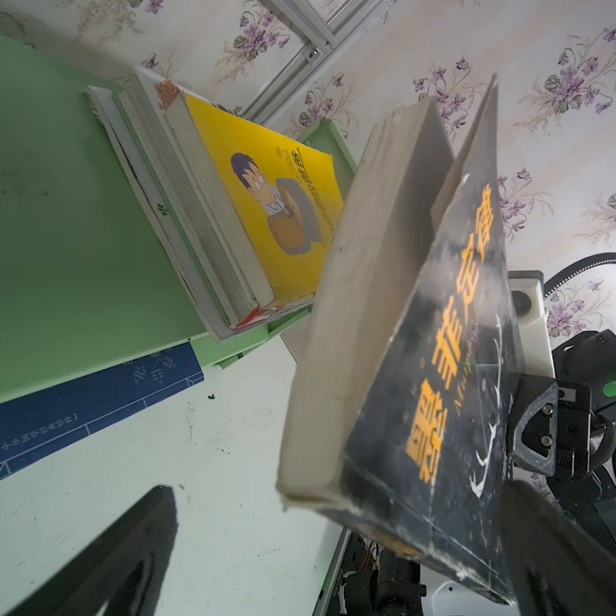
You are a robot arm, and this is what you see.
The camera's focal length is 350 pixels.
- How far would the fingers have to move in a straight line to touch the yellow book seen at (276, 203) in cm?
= 22.8
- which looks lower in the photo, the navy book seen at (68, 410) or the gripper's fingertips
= the gripper's fingertips
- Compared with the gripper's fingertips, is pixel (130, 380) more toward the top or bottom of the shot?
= top
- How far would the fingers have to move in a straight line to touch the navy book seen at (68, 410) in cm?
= 26.2
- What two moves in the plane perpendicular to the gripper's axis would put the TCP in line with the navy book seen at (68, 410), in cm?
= 20.4 to the left, 9.5 down
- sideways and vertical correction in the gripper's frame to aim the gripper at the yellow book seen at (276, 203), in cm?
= 5.3 to the left, 3.0 up
